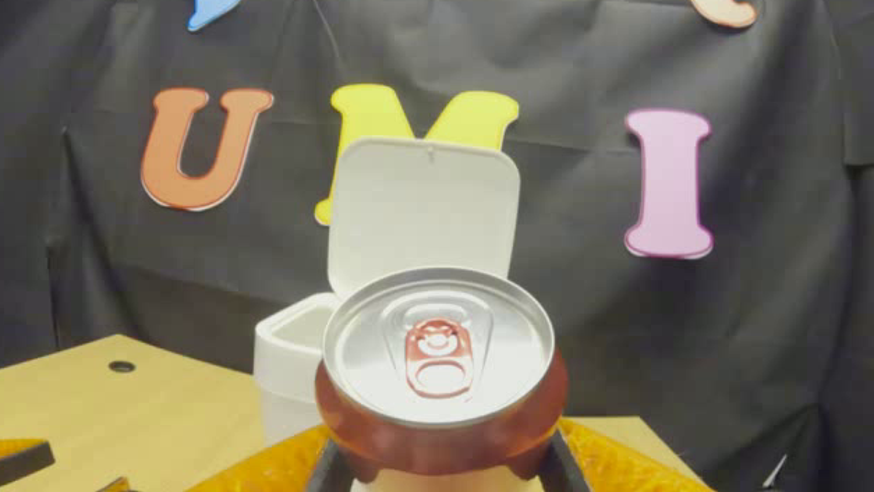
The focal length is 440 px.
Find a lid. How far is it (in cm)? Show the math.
Pixel: (423, 190)
Edge pixels: (332, 214), (514, 223)
Span in pixels = sqrt((514 - 332)^2 + (223 - 214)^2) = 182 px
True span ≈ 19.0 cm
Depth = focal length * true span / span in pixels = 440 * 19.0 / 182 = 45.9 cm
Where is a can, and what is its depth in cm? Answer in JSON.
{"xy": [441, 378], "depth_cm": 9.5}
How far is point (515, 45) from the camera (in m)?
0.790
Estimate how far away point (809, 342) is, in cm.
65.9
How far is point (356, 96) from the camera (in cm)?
80.0
